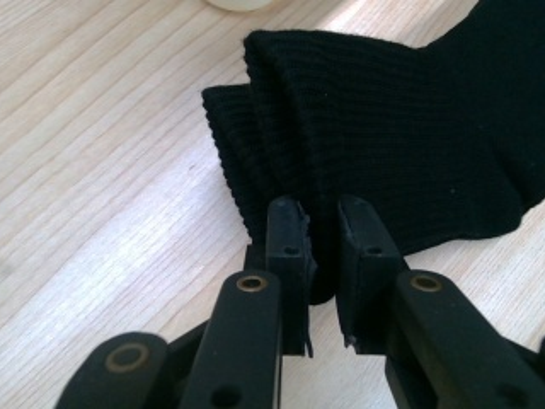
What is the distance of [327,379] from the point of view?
15.9cm

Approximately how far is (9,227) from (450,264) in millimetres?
195

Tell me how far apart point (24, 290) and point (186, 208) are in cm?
7.3

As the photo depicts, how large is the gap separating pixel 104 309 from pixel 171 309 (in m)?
0.027

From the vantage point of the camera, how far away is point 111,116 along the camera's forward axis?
0.166m

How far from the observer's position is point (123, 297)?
15.6 centimetres

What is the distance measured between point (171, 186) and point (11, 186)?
66 mm

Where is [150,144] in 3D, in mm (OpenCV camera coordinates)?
(-54, -27, 166)

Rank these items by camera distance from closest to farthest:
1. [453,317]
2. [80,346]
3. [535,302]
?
1. [453,317]
2. [80,346]
3. [535,302]

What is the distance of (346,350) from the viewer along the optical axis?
16.1cm

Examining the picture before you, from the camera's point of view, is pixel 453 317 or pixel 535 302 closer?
pixel 453 317

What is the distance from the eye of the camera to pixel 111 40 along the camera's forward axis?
6.71 inches

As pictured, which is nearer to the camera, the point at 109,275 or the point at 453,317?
the point at 453,317

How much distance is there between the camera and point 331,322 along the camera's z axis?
0.162 m

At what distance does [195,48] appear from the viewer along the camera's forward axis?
0.174 metres

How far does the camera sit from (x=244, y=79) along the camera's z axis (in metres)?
0.174

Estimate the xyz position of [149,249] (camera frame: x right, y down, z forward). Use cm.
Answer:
(-5.3, 1.9, 16.0)

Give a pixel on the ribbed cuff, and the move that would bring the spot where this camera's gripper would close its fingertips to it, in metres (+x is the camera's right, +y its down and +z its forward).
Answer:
(293, 145), offset (-0.006, -0.023, -0.014)
